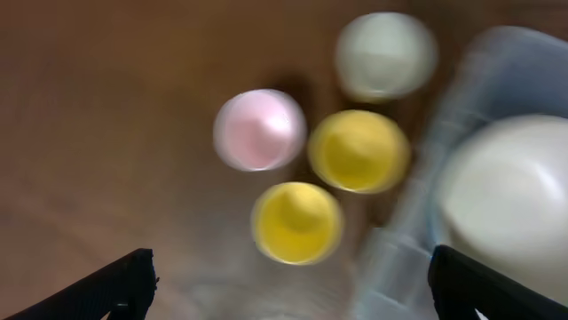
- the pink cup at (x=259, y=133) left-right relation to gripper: left
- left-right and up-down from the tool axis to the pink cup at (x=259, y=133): 27 millimetres left; 33 millimetres down
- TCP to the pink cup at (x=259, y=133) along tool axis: 207 millimetres
